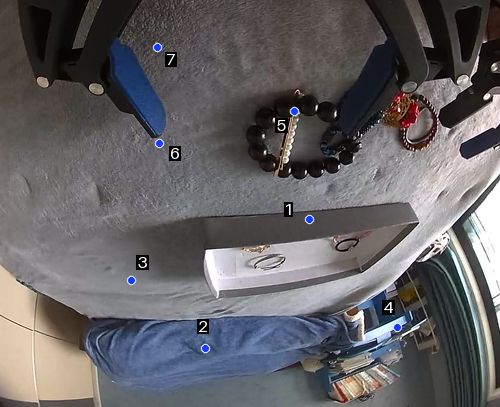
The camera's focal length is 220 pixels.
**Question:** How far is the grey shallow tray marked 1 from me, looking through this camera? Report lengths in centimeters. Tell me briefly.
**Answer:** In camera coordinates, the grey shallow tray marked 1 has a depth of 23.4 cm.

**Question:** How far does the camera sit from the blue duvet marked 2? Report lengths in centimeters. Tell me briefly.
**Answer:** From the lens, the blue duvet marked 2 is about 82.4 cm away.

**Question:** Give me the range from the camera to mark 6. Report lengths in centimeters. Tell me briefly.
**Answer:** The distance from the camera to mark 6 is 14.6 cm.

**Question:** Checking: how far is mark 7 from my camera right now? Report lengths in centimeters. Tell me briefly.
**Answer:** The range from the camera to mark 7 is 9.1 cm.

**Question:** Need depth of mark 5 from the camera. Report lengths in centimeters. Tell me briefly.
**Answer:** Mark 5 lies at roughly 12.9 cm from the camera.

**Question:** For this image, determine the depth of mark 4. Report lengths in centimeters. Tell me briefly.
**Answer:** The camera is separated from mark 4 by 122.0 cm.

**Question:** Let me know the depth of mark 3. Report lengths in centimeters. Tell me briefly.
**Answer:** The distance from the camera to mark 3 is 36.3 cm.

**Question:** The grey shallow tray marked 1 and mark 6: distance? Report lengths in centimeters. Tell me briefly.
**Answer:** The 3D distance between the grey shallow tray marked 1 and mark 6 comes to 16.9 cm.

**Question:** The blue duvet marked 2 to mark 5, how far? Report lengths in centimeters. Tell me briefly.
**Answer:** A straight line from the blue duvet marked 2 to mark 5 would be 102.9 cm long.

